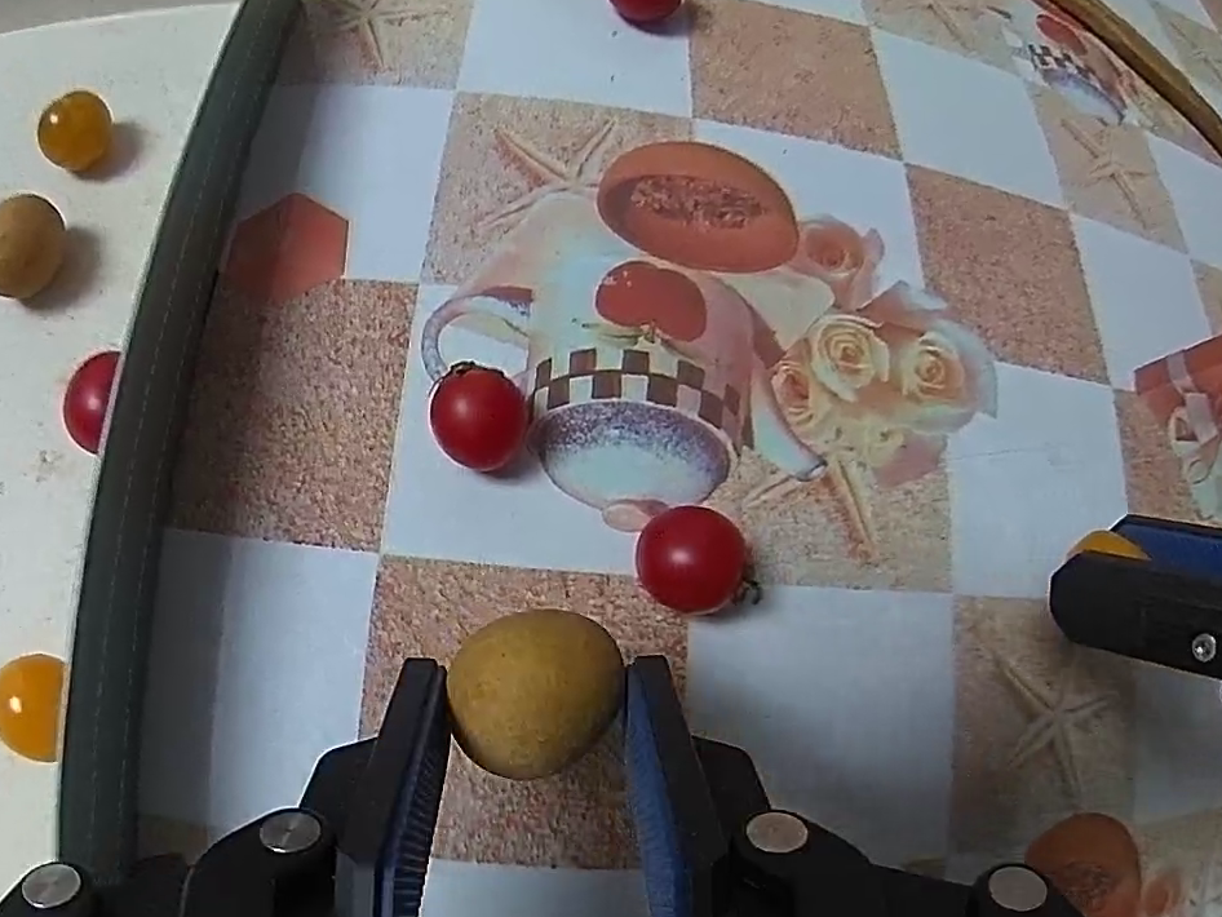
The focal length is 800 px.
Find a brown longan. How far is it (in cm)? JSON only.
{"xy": [535, 707], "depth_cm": 10.6}
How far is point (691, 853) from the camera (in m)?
0.077
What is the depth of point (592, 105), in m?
0.203
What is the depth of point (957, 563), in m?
0.172
